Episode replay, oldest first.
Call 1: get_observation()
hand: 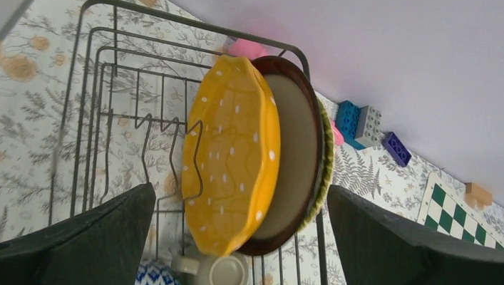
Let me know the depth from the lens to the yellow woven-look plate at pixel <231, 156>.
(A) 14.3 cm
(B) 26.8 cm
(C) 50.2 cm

(B)

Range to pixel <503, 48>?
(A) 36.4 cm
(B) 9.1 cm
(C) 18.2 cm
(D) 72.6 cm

(A)

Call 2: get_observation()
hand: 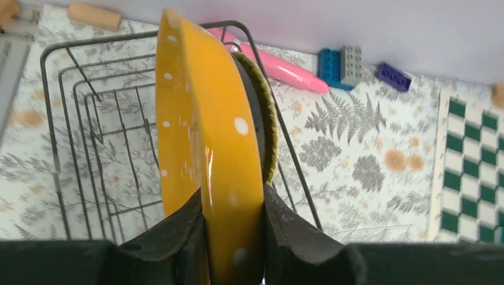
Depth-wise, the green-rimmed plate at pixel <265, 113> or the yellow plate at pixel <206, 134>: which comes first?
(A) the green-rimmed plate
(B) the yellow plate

(B)

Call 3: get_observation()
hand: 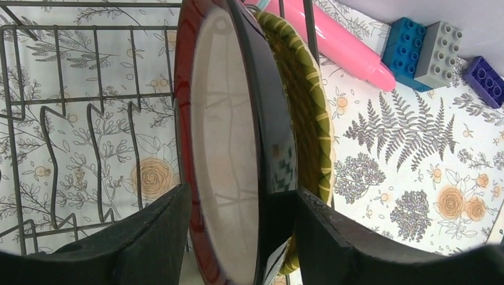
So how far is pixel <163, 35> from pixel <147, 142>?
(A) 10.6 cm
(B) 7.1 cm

(A)

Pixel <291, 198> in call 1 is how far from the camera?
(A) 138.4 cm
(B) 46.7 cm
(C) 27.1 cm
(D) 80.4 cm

(C)

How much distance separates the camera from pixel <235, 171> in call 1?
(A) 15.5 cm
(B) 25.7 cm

(B)

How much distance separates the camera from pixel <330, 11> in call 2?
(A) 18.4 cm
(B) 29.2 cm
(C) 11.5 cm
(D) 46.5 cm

(D)

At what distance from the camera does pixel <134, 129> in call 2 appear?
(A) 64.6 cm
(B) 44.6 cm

(B)

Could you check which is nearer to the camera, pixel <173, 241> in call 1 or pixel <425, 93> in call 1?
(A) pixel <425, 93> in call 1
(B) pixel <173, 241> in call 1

(B)

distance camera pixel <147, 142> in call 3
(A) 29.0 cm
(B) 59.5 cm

(A)

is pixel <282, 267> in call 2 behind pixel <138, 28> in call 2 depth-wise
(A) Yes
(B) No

(B)

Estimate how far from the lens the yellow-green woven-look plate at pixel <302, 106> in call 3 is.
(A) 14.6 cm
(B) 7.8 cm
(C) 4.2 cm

(A)

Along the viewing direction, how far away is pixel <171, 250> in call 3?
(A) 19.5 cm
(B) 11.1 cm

(B)

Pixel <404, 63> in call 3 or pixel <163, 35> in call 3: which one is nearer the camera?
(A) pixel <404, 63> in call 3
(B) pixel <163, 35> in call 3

(B)

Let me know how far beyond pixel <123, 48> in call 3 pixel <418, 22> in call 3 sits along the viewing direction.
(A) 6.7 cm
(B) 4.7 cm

(A)

